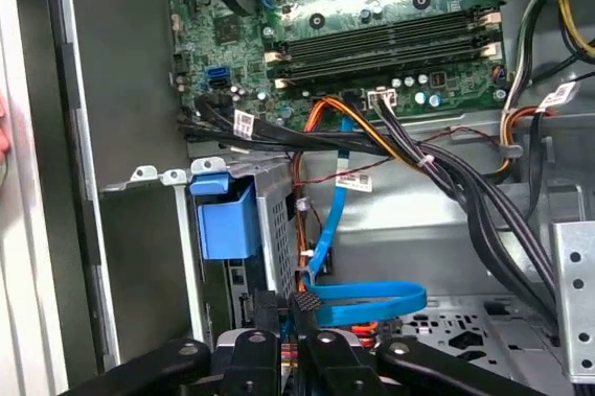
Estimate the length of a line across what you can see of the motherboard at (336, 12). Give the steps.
True span ≈ 24.5 cm
Edge pixels: (172, 12), (499, 12)
Span in the image = 499 - 172 = 327 px
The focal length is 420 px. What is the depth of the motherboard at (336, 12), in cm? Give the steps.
Depth = focal length × true span / span in the image = 420 × 24.5 / 327 = 31.5 cm
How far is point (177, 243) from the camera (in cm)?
32.2
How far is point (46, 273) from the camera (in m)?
0.423
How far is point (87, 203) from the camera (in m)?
0.201
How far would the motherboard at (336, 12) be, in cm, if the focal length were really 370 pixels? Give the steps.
Depth = focal length × true span / span in the image = 370 × 24.5 / 327 = 27.7 cm
